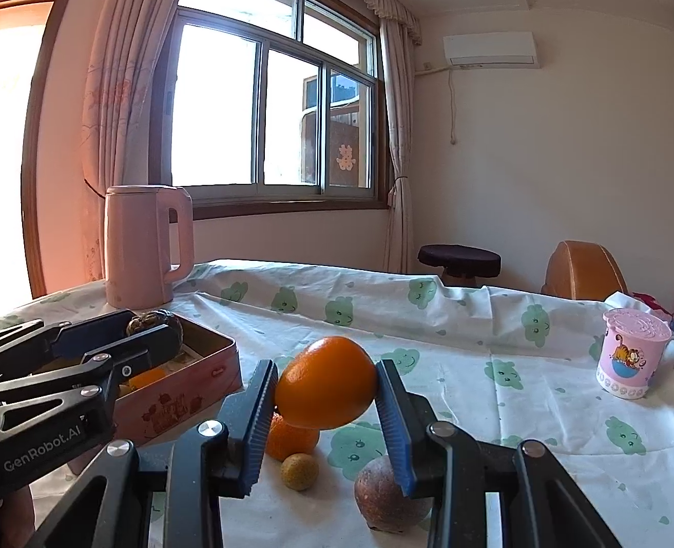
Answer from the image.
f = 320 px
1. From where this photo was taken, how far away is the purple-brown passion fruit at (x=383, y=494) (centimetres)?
Around 13.6 centimetres.
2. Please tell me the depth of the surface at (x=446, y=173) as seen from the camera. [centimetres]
It's 241.6 centimetres away.
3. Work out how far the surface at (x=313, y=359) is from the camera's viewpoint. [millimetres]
The depth is 107 millimetres.
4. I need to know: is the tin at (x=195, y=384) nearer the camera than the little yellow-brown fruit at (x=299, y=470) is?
No
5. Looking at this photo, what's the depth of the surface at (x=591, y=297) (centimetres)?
Approximately 91.9 centimetres.
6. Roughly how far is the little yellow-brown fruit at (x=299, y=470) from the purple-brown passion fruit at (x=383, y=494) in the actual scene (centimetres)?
I'd say 6.3 centimetres.
